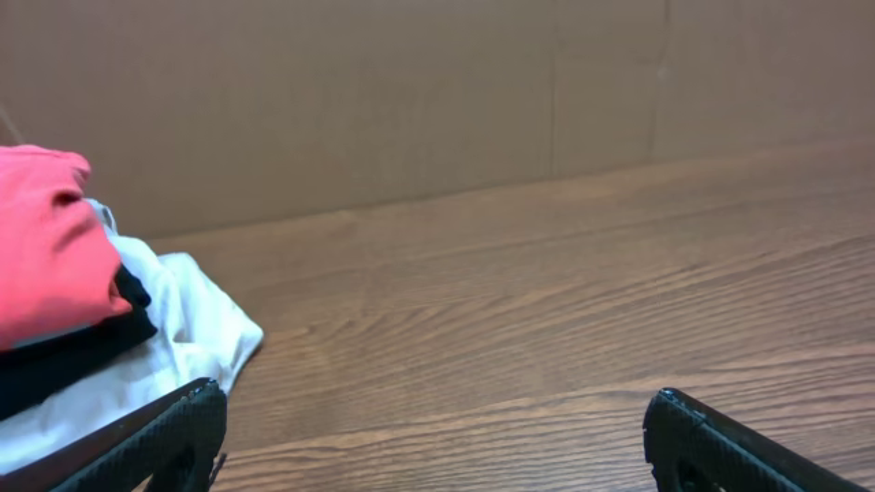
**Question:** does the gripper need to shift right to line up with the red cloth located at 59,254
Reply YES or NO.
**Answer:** NO

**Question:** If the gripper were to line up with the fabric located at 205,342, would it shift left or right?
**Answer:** left

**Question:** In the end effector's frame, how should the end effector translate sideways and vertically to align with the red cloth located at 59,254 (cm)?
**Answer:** left by 20.7 / down by 3.7

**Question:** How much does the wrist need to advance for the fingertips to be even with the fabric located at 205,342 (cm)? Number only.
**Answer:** 20.3

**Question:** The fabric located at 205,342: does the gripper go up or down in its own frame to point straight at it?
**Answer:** down

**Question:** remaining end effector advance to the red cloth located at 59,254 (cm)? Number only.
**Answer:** 14.3

